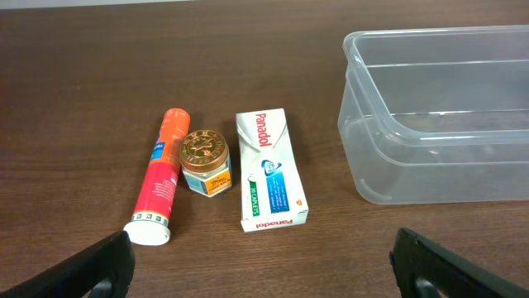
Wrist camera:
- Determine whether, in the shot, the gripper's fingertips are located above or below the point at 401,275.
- above
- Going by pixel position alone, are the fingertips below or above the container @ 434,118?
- below
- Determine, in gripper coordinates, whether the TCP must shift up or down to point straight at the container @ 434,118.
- down
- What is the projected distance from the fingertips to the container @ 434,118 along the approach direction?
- 0.224 m
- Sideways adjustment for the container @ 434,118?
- 0.196 m to the right
